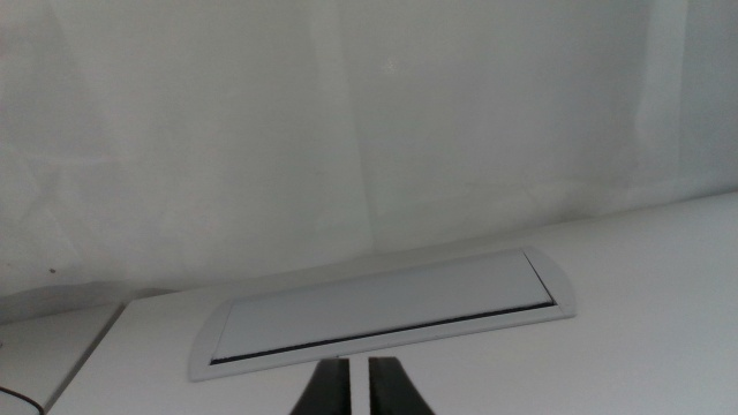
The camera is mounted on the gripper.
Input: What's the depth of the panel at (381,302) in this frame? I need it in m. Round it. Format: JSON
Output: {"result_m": 0.49}
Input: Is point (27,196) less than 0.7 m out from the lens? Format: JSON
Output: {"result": true}
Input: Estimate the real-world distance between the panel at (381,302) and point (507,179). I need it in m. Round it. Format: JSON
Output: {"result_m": 0.19}
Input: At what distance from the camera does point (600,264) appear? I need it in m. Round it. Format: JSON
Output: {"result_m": 0.48}
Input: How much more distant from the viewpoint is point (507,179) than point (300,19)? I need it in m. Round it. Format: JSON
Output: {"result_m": 0.09}
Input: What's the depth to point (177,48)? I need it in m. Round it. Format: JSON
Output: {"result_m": 0.48}
